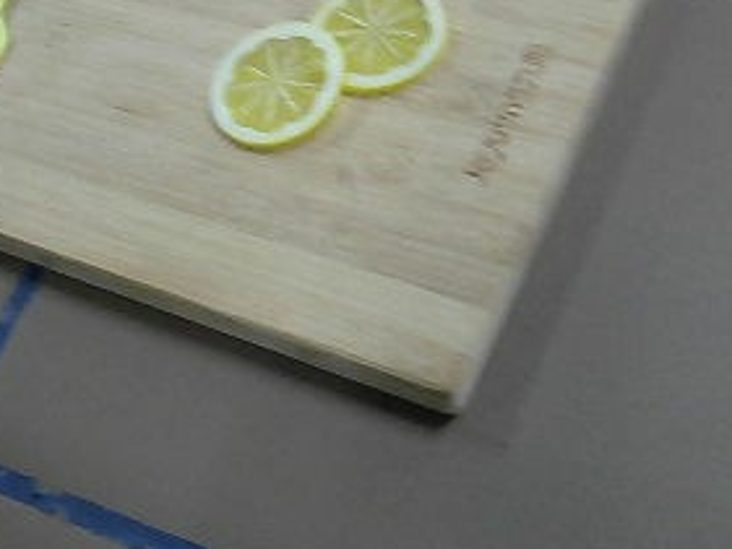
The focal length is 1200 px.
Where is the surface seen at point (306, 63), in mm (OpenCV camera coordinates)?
(-24, -86, 487)

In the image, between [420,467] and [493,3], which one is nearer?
[420,467]

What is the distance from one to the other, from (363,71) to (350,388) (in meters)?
0.133

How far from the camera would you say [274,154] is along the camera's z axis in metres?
0.473

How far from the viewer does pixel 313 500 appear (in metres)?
0.410

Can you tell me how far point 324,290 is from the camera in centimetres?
43.6

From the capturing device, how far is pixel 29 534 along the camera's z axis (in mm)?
420

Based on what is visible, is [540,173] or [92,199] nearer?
[540,173]

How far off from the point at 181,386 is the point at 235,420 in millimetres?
26

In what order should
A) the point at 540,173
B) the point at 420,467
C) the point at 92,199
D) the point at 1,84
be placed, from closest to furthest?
the point at 420,467 < the point at 540,173 < the point at 92,199 < the point at 1,84

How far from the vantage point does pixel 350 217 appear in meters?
0.451

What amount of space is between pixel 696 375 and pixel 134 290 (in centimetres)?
20.6

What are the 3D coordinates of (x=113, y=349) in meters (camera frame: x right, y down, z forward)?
(-0.097, 0.029, 0.455)

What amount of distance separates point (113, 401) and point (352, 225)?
0.364 feet

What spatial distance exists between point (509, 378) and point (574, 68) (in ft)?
0.421

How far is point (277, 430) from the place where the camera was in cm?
42.6

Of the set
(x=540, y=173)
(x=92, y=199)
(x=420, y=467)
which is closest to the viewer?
(x=420, y=467)

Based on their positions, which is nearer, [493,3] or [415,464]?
[415,464]

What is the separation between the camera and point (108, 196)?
18.74 inches

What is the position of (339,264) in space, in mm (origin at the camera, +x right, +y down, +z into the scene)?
(-10, -4, 441)

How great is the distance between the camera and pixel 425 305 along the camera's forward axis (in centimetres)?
42.6

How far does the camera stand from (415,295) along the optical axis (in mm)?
429

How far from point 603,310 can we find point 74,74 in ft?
0.808
